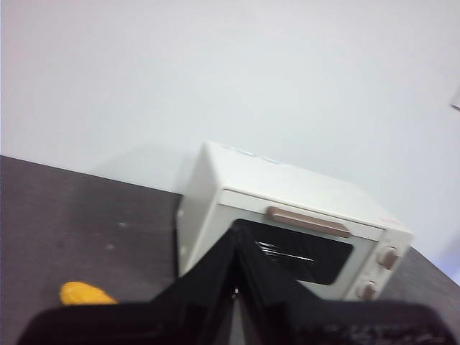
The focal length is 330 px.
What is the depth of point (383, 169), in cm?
98.7
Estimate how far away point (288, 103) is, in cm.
82.8
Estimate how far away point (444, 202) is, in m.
1.112
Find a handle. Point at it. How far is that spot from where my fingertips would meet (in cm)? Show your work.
Where the fingertips would meet: pixel (237, 251), depth ≈ 12.3 cm
Handle: pixel (283, 215), depth ≈ 45.1 cm
Ahead = object depth - fingertip depth = 45.1 - 12.3 = 32.8 cm
Right of the fingertips ≈ 6.6 cm
Down from the fingertips ≈ 3.0 cm
Total distance = sqrt(ahead^2 + right^2 + down^2) = sqrt(32.8^2 + 6.6^2 + 3.0^2) = 33.6 cm
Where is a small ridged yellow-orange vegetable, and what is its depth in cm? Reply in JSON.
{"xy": [75, 292], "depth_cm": 41.3}
